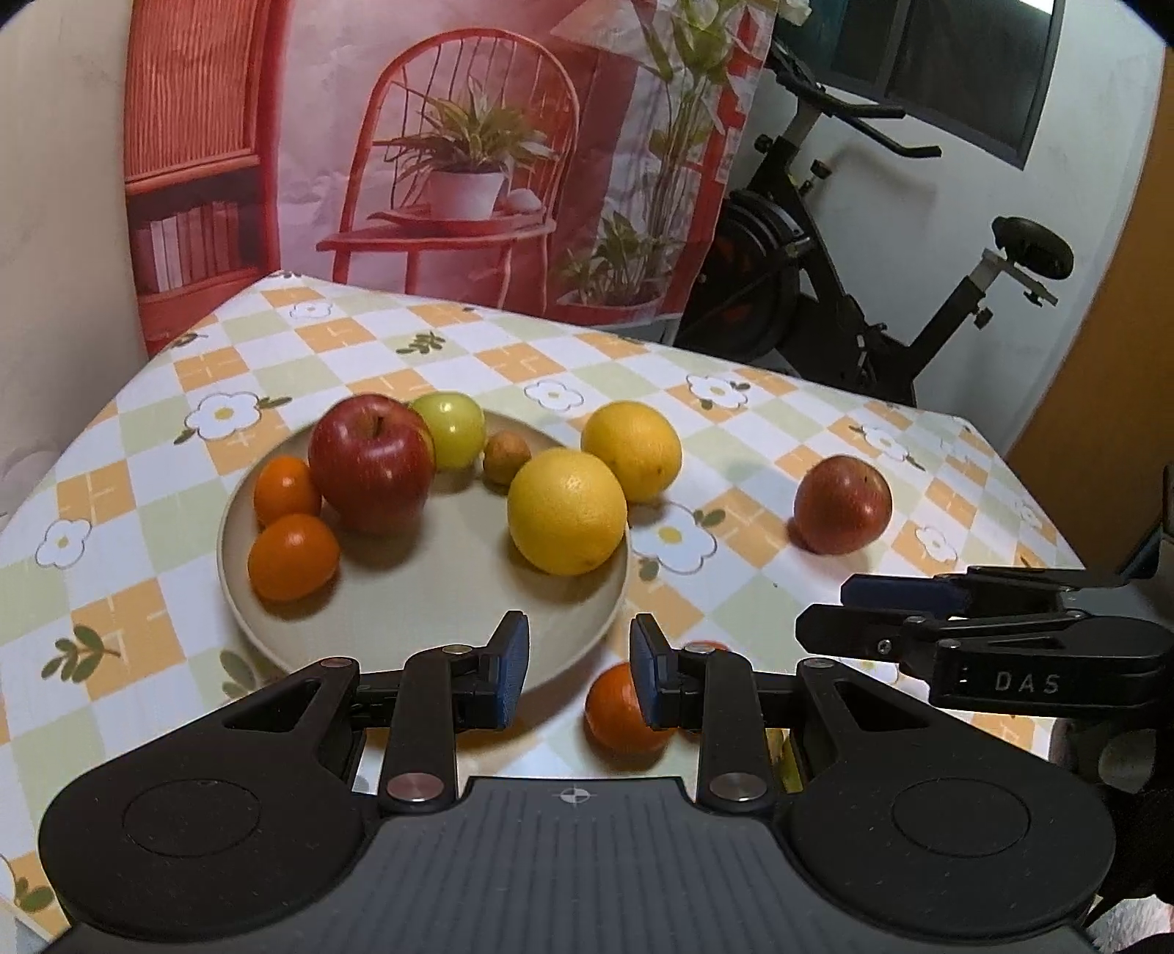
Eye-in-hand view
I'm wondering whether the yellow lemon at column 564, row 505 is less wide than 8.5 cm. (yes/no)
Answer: Yes.
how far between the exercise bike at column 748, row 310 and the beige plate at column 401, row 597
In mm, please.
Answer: 1355 mm.
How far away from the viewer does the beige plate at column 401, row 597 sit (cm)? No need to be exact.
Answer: 24 cm.
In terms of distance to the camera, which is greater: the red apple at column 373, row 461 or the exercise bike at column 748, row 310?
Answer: The exercise bike.
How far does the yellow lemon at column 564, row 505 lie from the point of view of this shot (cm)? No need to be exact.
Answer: 24 cm.
